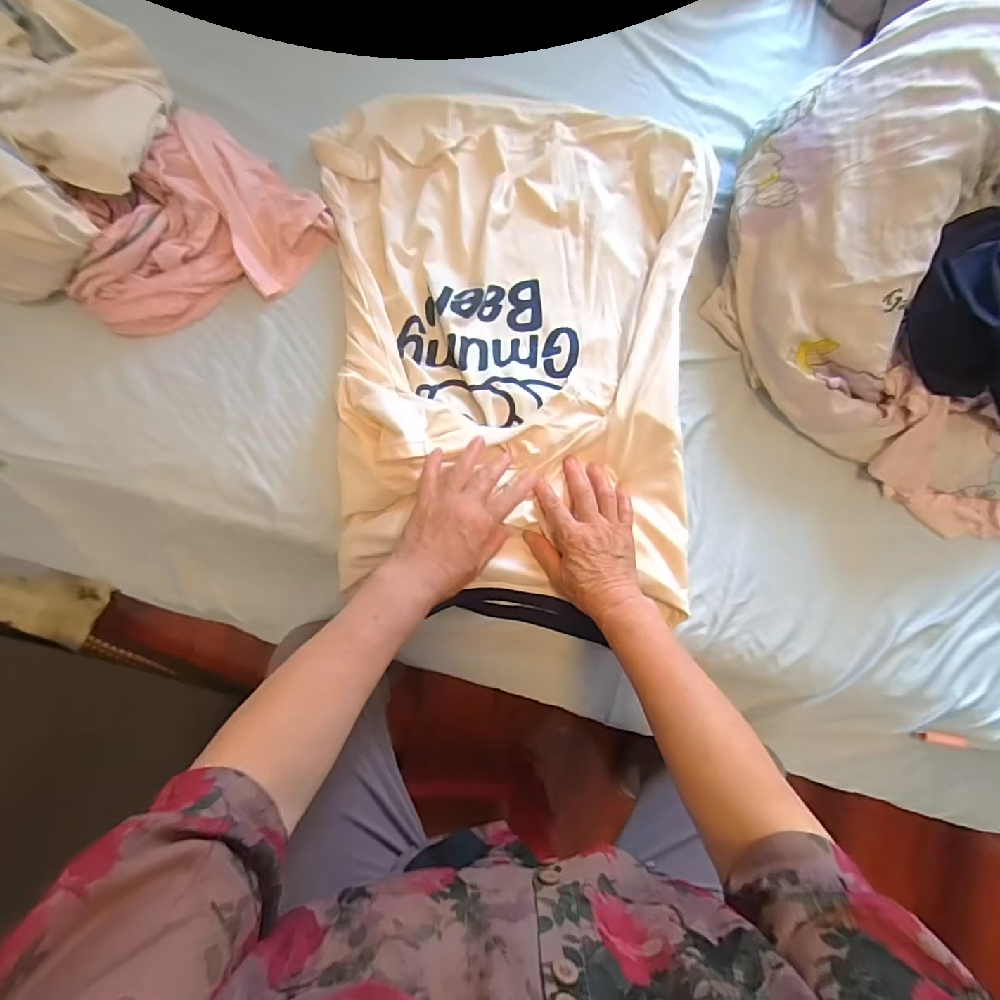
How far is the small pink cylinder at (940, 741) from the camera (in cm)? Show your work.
Edge pixels: (912, 735), (970, 745)
Physical span ~ 7.0 cm
Apparent span = sqrt((970 - 912)**2 + (745 - 735)**2) = 59 px
Focal length ~ 520 px
Distance = focal length * physical span / apparent span = 520 * 7.0 / 59 = 61.7 cm
